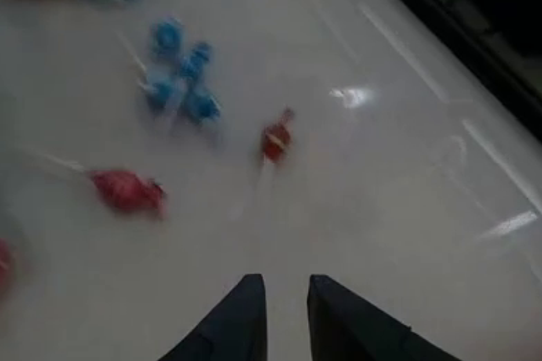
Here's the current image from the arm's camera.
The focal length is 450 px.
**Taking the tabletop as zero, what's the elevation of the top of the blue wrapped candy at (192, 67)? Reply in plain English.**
The top of the blue wrapped candy at (192, 67) is 1.7 centimeters above the tabletop.

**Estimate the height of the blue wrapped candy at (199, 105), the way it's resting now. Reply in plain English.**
As it sits, the blue wrapped candy at (199, 105) is 1.8 centimeters tall.

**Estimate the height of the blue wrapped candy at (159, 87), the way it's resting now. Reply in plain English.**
The blue wrapped candy at (159, 87) rises 1.6 centimeters from the tabletop.

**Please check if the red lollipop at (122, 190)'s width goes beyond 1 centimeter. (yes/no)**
yes

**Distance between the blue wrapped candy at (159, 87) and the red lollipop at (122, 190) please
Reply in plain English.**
In the real scene, the blue wrapped candy at (159, 87) and the red lollipop at (122, 190) are separated by 8.1 centimeters, point to point.

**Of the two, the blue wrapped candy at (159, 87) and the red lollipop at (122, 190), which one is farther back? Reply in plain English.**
Of the blue wrapped candy at (159, 87) and the red lollipop at (122, 190), the one farther from the camera is the blue wrapped candy.

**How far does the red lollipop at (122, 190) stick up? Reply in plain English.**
As it sits, the red lollipop at (122, 190) is 1.5 centimeters tall.

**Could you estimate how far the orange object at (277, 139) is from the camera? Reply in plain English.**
In this image, the depth of the orange object at (277, 139) is roughly 28.0 centimeters.

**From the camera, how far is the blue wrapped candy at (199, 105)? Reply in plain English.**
The distance from the camera to the blue wrapped candy at (199, 105) comes out to 28.3 centimeters.

